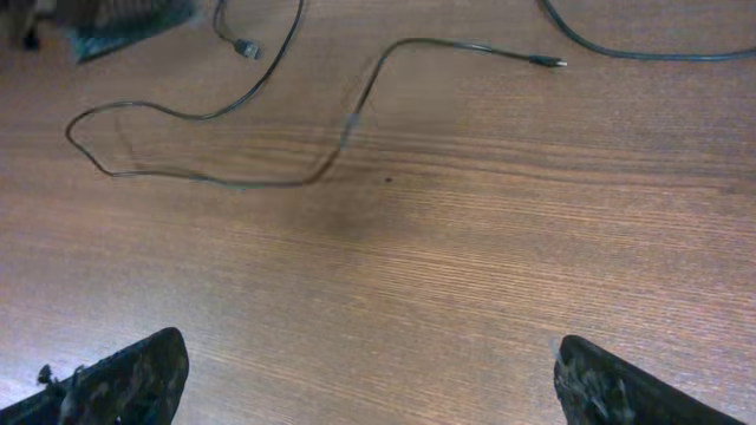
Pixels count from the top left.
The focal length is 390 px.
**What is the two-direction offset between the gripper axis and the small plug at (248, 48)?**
5.3 inches left, 2.4 inches up

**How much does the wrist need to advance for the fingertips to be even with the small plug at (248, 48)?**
14.2 inches

